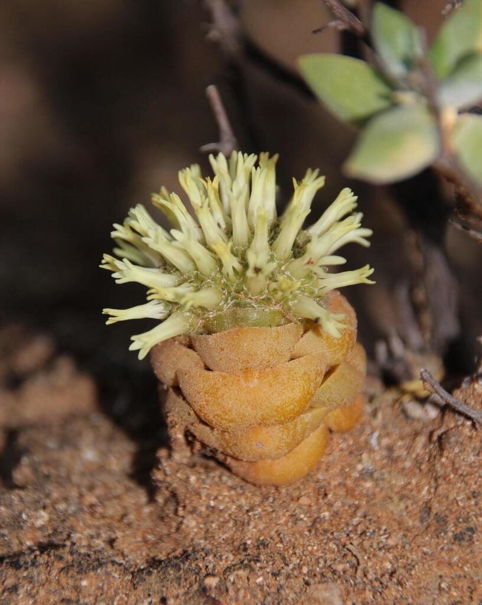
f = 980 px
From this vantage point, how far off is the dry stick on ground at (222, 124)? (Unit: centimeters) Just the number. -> 16.5
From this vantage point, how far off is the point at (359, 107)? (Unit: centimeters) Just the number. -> 11.7
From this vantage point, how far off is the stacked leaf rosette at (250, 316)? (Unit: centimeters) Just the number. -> 13.4
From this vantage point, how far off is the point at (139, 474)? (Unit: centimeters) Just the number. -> 16.9
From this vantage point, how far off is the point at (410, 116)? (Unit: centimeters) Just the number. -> 11.2
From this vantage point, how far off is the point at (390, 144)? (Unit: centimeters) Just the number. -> 10.8
